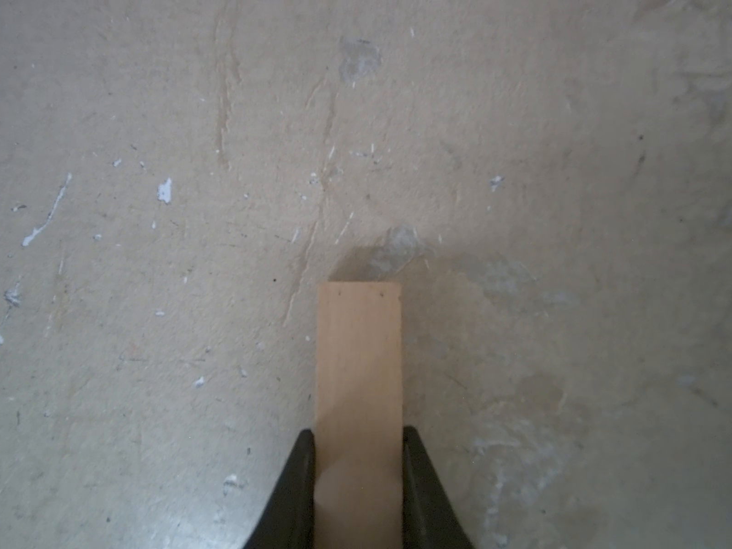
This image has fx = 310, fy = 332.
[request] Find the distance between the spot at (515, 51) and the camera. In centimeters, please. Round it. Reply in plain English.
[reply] The spot at (515, 51) lies at roughly 12 cm from the camera.
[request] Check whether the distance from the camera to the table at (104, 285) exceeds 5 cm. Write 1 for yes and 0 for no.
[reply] 1
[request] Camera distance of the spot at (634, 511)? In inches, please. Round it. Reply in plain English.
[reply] The z-distance from the camera to the spot at (634, 511) is 4 in.
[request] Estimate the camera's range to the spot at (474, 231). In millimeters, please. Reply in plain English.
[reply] The spot at (474, 231) is at a depth of 108 mm.
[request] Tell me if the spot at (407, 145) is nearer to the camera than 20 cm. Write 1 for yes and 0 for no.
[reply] 1
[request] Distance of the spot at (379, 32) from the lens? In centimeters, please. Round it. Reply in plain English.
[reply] The z-distance from the camera to the spot at (379, 32) is 12 cm.
